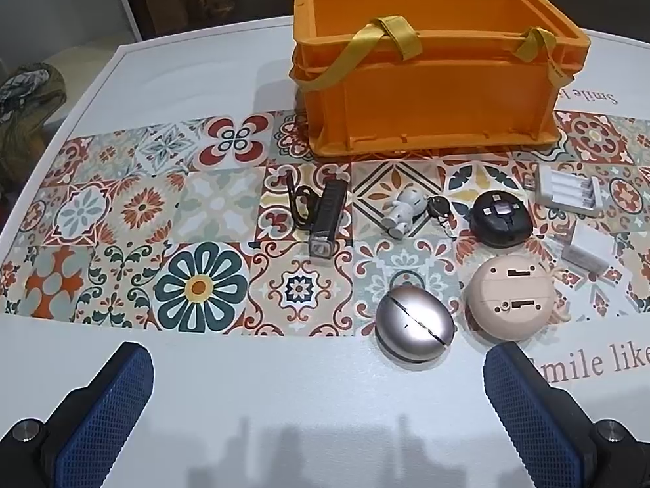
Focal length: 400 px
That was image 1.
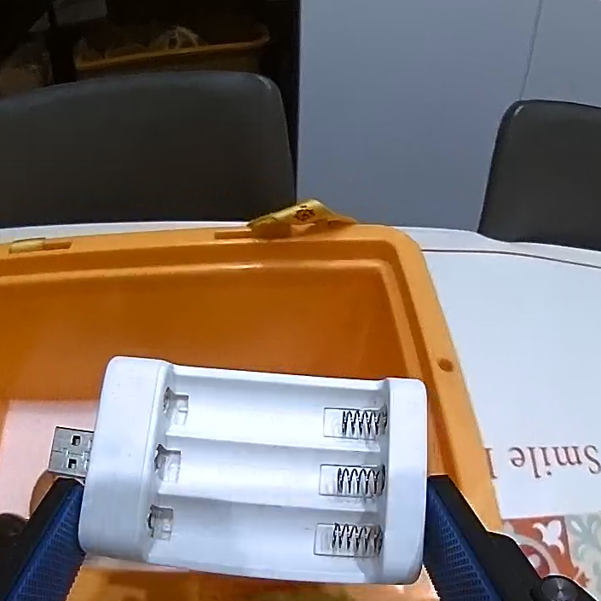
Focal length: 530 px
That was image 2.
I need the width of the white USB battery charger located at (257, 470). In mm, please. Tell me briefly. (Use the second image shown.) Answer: Looks like 47 millimeters.
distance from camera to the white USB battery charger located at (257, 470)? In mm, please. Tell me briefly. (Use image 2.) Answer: 114 millimeters, roughly.
